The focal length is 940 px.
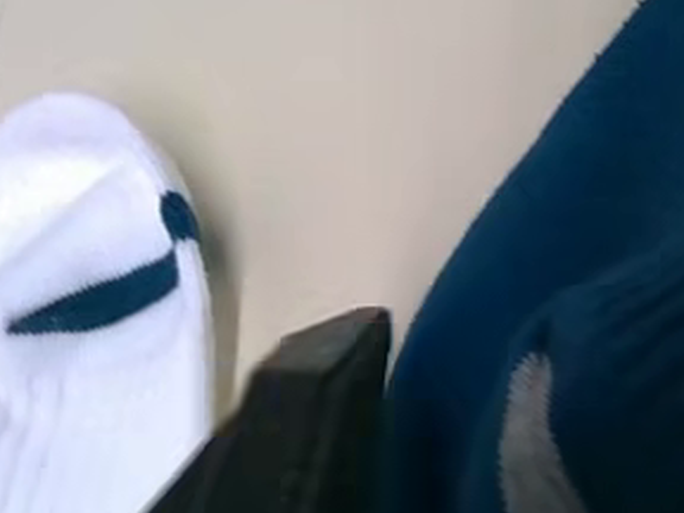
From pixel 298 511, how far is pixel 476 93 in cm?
8.1

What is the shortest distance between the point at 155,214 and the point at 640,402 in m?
0.109

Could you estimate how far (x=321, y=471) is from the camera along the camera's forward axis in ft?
0.225

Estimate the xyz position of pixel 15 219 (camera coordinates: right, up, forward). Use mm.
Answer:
(-54, 6, 173)

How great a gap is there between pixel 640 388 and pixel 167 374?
0.316 feet

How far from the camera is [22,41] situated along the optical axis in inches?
8.22

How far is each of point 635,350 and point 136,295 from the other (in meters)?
0.107

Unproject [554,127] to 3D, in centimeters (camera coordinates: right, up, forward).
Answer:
(2.5, 1.5, 10.8)

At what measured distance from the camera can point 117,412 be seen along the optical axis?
5.73 inches

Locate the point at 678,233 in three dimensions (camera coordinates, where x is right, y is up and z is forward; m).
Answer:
(0.024, 0.002, 0.065)

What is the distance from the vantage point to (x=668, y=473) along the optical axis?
0.185ft

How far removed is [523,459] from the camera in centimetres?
6.2

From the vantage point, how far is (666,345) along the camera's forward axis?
5.8cm

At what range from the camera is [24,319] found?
6.39 inches

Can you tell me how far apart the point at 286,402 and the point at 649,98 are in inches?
2.02

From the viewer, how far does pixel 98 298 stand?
0.517 ft

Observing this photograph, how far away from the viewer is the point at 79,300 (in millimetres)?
159

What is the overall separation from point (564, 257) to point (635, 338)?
3.8 cm
